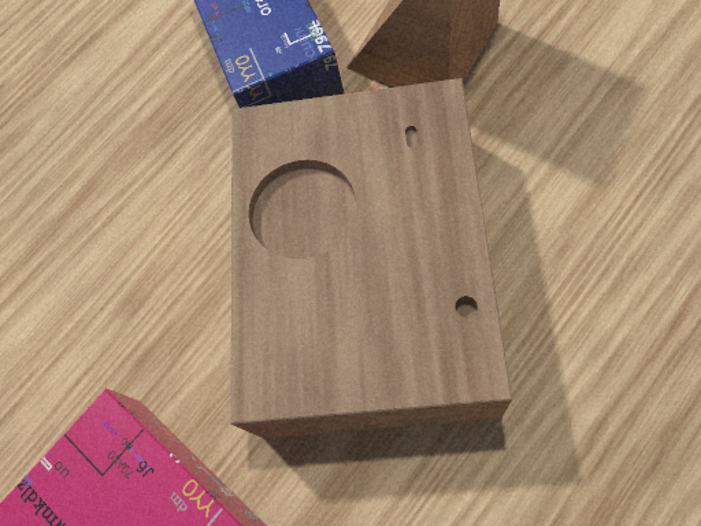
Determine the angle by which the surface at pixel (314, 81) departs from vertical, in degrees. 0
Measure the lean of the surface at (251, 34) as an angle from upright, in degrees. 90
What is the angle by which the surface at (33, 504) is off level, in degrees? 0
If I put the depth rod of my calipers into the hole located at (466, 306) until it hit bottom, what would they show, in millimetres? 6
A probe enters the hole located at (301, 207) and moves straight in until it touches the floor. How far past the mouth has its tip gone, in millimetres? 6
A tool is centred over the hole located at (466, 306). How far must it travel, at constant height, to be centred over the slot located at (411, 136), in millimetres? 72
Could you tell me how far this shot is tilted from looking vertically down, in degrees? 23
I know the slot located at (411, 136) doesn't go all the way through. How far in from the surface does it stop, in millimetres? 3
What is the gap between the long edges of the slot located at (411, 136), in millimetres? 5
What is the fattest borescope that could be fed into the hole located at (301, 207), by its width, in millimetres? 42
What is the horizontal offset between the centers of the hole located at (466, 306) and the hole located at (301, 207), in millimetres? 73
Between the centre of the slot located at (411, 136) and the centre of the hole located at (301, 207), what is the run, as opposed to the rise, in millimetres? 51
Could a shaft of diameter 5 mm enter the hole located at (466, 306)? yes
